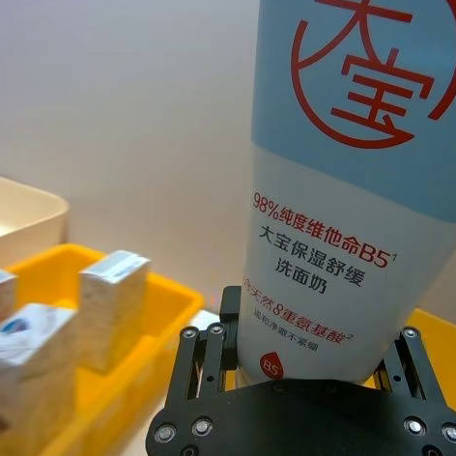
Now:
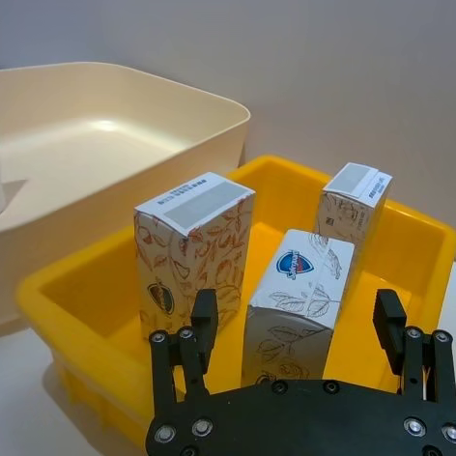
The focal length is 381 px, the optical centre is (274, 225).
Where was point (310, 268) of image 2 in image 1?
[26, 328]
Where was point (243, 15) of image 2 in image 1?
[62, 131]
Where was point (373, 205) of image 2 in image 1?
[117, 282]
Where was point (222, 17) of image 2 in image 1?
[45, 131]
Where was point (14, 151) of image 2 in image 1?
out of view
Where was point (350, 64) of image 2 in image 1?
[143, 172]
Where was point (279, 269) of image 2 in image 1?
[2, 330]
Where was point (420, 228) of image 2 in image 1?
[179, 297]
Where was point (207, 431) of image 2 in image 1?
on the gripper
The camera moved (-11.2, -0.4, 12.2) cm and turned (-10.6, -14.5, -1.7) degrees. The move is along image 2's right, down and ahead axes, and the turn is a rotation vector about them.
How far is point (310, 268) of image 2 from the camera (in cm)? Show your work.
Same point in image 1: (26, 328)
Lens distortion: small
Corrected for the turn = (26, 328) rotated by (10.6, 14.5, 1.7) degrees = (149, 242)
Shift in x = 149 − 310 = -161 px
Pixels from centre = 149 − 274 = -125 px
Depth = (focal length × move right − pixels from centre × move ahead) ÷ shift = (381 × (-11.2) − (-125) × 12.2) ÷ (-161) = (-4267.2 − (-1525)) ÷ (-161) = -2742.2 ÷ (-161) = 17.0 cm
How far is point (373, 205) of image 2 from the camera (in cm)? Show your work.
Same point in image 1: (117, 282)
Lens distortion: small
Corrected for the turn = (117, 282) rotated by (10.6, 14.5, 1.7) degrees = (222, 206)
Shift in x = 222 − 373 = -151 px
Pixels from centre = 222 − 274 = -52 px
Depth = (focal length × move right − pixels from centre × move ahead) ÷ shift = (381 × (-11.2) − (-52) × 12.2) ÷ (-151) = (-4267.2 − (-634.4)) ÷ (-151) = -3632.8 ÷ (-151) = 24.1 cm
